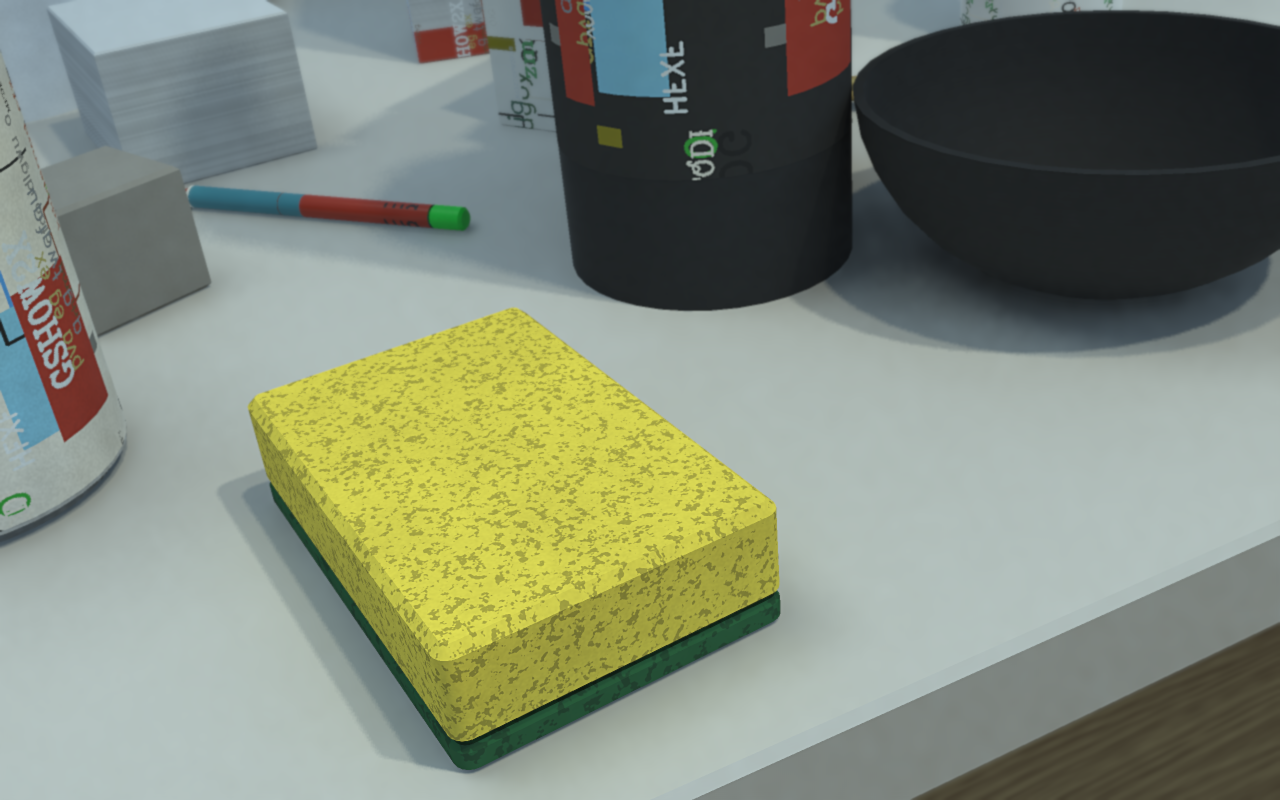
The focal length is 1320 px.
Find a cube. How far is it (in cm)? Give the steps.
Pixel: (126, 233)
Endpoints: (102, 147), (157, 309)
Size in pixels = √((157 − 102)² + (309 − 147)²) = 171 px
True size ≈ 5.6 cm
Distance = focal length × true size ÷ size in pixels = 1320 × 5.6 ÷ 171 = 43.2 cm
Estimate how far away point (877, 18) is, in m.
0.619
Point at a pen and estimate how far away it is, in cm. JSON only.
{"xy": [330, 207], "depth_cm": 45.7}
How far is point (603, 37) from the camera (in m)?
0.346
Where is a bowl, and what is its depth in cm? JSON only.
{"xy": [1085, 120], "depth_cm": 42.3}
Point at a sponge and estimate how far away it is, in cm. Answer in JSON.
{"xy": [514, 528], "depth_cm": 24.7}
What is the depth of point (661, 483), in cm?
25.5
